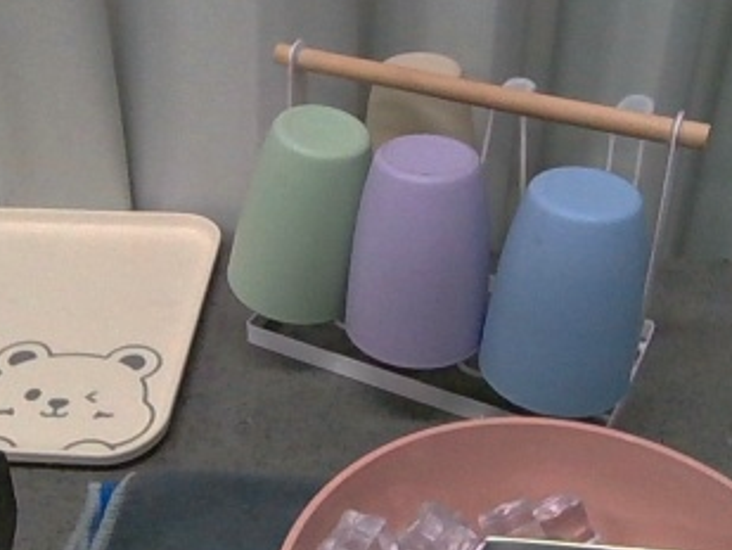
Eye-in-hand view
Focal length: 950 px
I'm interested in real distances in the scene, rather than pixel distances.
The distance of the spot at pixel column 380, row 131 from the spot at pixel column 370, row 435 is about 18.7 centimetres.
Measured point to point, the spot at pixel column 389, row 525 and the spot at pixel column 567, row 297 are 13.7 centimetres apart.
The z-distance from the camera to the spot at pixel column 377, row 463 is 37.4 centimetres.
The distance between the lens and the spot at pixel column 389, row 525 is 38.1 centimetres.
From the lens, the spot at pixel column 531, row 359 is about 46.7 centimetres away.
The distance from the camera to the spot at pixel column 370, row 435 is 53.7 centimetres.
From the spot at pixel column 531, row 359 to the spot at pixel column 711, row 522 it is 12.0 centimetres.
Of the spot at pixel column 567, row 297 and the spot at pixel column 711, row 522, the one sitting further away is the spot at pixel column 567, row 297.
